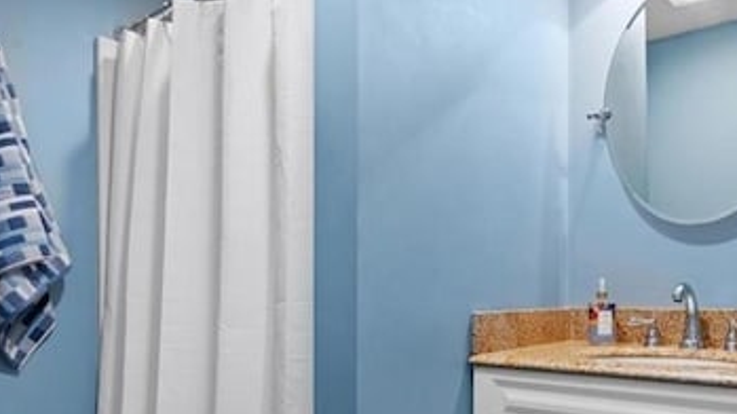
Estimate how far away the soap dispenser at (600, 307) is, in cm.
175.7
